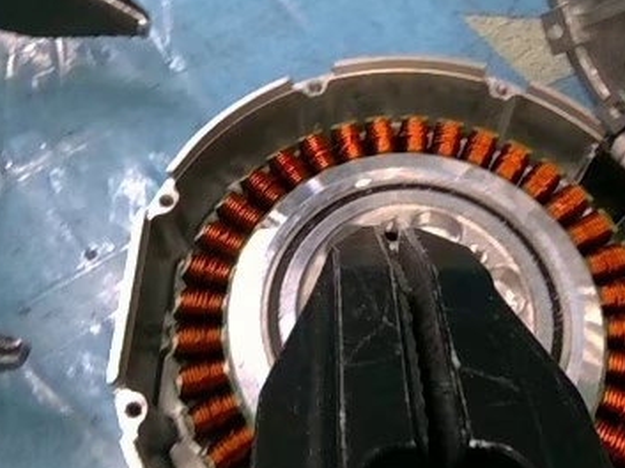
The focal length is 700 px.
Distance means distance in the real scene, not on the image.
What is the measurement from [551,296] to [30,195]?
0.360 feet

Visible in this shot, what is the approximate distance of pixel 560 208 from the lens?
11.9 cm

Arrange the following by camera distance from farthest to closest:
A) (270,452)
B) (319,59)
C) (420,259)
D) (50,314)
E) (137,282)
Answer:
1. (319,59)
2. (50,314)
3. (137,282)
4. (420,259)
5. (270,452)

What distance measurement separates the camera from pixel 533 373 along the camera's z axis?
0.218 ft

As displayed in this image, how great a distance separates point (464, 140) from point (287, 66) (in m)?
0.057

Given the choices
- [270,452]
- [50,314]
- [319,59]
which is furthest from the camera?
[319,59]

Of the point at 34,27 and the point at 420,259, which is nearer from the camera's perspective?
the point at 420,259

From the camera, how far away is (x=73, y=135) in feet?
0.526

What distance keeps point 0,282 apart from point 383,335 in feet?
0.339

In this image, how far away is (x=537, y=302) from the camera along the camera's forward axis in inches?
4.35

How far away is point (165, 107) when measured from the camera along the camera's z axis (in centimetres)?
16.3

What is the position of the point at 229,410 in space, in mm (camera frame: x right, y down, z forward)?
(-12, 26, 108)

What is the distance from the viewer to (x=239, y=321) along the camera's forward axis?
111 millimetres

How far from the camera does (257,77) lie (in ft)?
0.543

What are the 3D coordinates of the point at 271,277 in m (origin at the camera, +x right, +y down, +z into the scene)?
(-0.006, 0.007, 0.114)

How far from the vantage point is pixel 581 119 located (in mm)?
120

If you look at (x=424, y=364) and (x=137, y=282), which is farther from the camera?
(x=137, y=282)

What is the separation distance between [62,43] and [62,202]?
0.046 meters

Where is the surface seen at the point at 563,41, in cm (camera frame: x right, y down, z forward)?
(4.2, -3.2, 11.5)

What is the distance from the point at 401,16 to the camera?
0.566 feet

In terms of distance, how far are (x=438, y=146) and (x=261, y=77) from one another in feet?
0.192

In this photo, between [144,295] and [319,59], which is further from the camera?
[319,59]

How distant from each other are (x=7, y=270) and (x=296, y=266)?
2.71 inches
